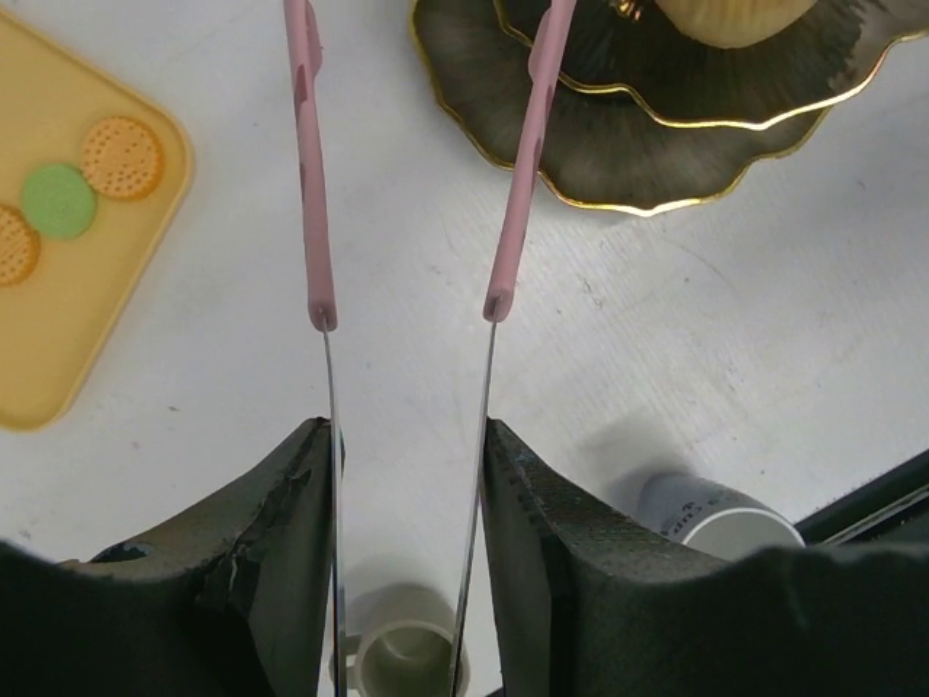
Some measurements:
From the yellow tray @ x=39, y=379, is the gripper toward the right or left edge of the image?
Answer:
right
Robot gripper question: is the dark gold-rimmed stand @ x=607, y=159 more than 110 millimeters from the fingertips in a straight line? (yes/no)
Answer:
yes
